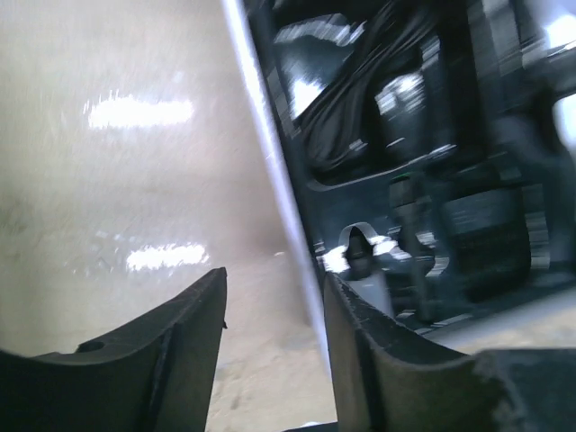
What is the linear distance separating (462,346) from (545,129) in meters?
0.127

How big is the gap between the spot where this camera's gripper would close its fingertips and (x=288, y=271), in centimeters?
8.7

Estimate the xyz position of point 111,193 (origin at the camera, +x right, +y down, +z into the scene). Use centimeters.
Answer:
(-11.1, -1.6, 21.3)

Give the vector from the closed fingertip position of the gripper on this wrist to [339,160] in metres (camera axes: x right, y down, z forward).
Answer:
(0.034, -0.057, 0.048)

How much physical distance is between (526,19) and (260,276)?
204mm

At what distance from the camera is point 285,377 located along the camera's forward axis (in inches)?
9.81

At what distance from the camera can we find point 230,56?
20.6cm

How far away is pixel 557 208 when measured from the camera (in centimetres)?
19.3

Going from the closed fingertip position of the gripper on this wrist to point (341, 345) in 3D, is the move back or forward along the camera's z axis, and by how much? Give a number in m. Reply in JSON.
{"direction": "back", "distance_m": 0.051}

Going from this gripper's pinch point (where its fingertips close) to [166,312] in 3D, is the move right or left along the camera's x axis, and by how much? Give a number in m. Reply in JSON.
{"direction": "left", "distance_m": 0.027}

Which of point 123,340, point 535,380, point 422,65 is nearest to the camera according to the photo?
point 535,380

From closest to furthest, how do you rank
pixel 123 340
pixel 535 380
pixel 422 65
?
pixel 535 380
pixel 123 340
pixel 422 65

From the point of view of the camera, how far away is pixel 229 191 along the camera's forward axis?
0.723 feet

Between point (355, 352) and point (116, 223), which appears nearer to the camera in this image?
point (355, 352)

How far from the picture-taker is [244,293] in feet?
0.767

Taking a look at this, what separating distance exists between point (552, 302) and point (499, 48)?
0.462ft

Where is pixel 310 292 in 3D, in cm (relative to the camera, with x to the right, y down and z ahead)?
(0.9, 3.7, 17.8)

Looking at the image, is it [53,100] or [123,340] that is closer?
[123,340]

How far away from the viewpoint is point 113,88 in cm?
20.2

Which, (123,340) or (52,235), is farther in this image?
(52,235)

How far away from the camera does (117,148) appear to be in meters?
0.208

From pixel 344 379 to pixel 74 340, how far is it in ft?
0.686

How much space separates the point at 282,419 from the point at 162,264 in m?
0.144

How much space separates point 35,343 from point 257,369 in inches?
5.74

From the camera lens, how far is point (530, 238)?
19.5 centimetres

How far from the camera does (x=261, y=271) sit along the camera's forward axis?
9.15 inches

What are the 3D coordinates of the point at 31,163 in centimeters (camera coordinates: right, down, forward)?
(-15.4, -3.3, 20.5)
